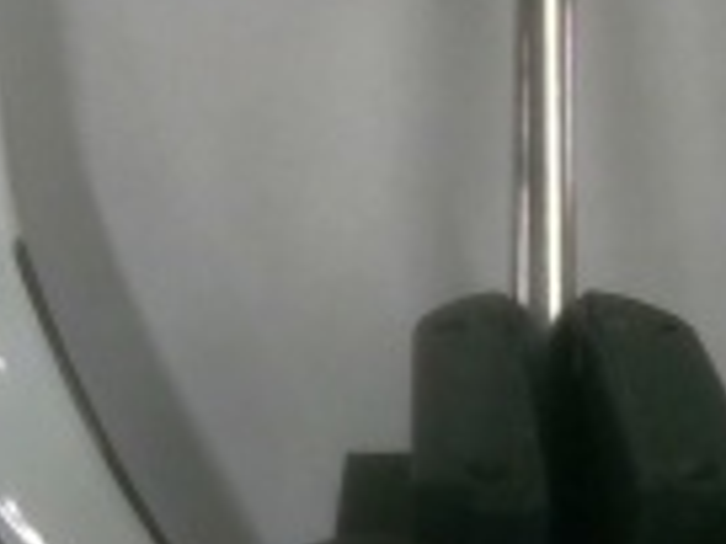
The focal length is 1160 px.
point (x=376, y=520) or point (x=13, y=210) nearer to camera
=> point (x=376, y=520)
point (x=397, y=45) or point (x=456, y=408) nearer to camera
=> point (x=456, y=408)
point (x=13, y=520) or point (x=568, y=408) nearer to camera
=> point (x=568, y=408)
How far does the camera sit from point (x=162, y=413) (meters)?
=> 0.131 meters
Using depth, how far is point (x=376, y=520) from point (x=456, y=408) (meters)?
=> 0.010 meters
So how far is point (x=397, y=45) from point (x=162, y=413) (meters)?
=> 0.049 meters
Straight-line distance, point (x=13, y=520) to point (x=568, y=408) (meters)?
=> 0.059 meters
